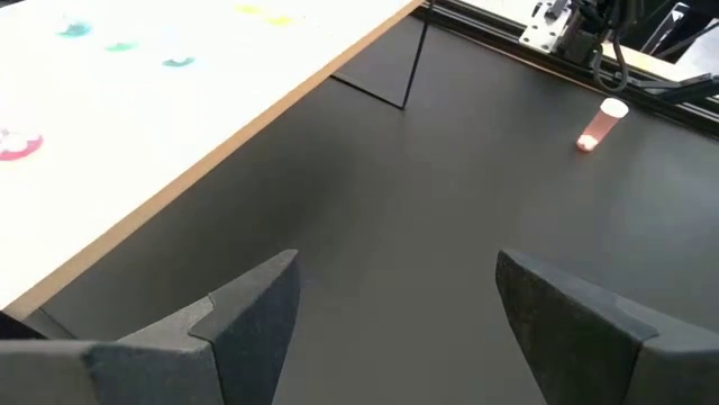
In the photo, the pink bottle at (612, 110) is found to the right of the gripper.
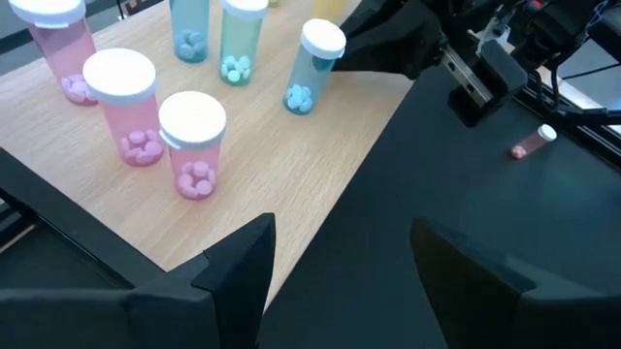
In the photo, the white-capped pink medicine bottle at (119, 71) is found to the left of the gripper.
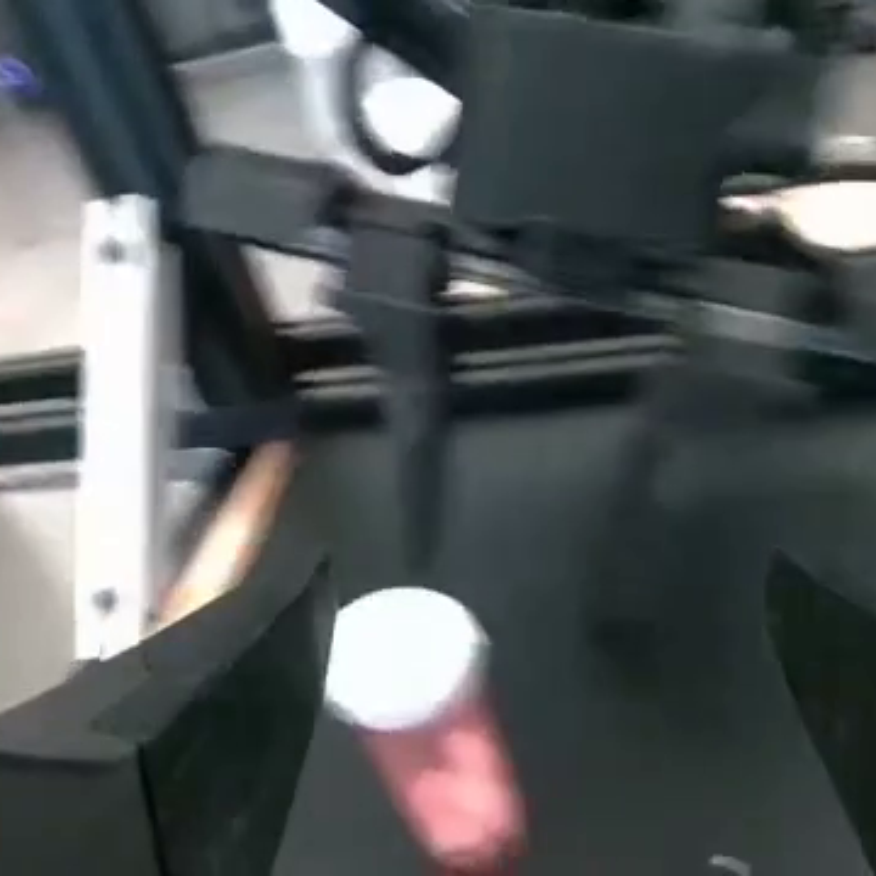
In the photo, the pink bottle is found to the left of the gripper.
